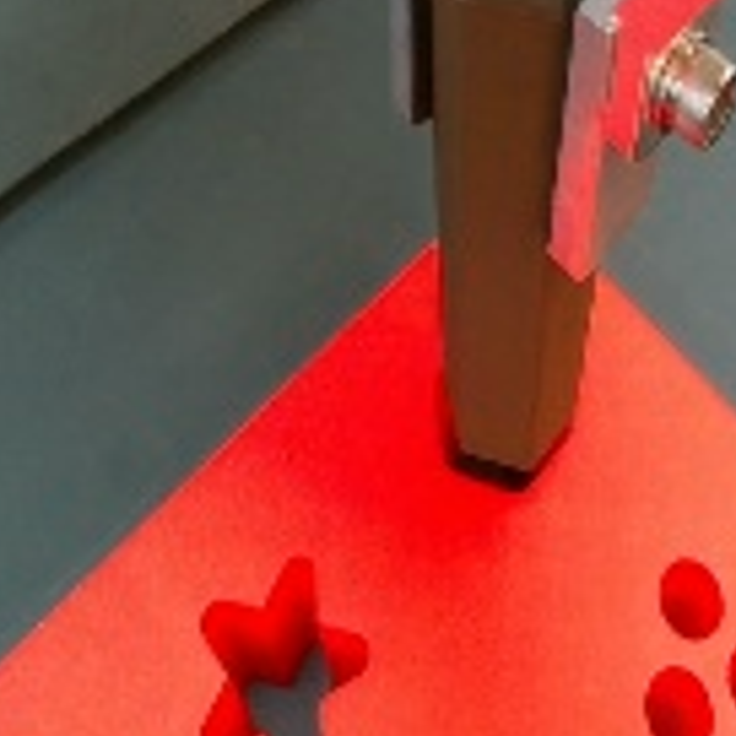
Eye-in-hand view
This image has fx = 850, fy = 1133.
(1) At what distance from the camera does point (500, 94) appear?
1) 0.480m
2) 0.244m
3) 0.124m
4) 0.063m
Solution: 3
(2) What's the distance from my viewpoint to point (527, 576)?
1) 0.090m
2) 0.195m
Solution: 2
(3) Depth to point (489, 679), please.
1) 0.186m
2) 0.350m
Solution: 1
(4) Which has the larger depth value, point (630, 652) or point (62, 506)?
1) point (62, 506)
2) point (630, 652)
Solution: 1
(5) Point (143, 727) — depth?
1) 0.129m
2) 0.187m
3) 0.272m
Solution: 2
